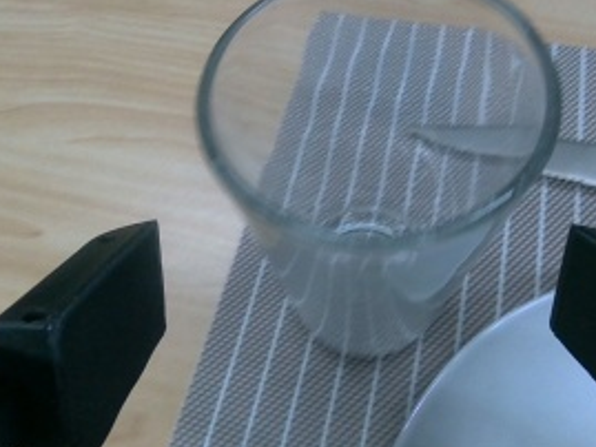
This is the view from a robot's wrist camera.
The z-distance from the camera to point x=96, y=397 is 7 centimetres.
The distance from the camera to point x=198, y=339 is 18 centimetres.
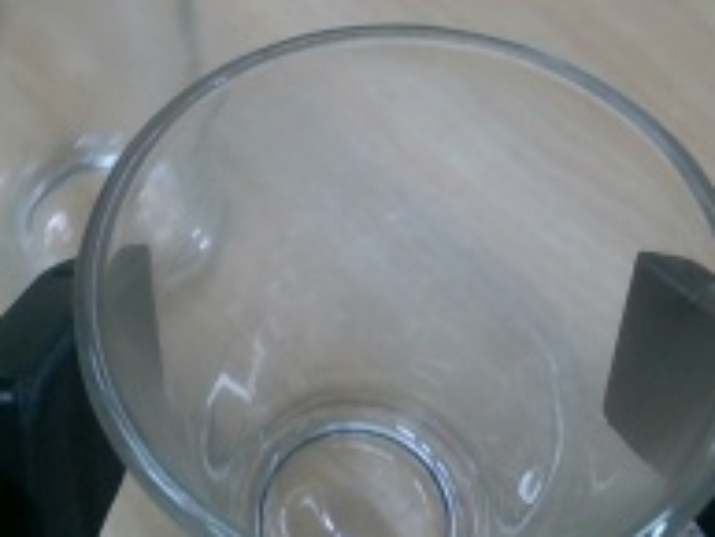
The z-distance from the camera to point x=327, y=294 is 13 centimetres.
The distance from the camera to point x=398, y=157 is 10 centimetres.
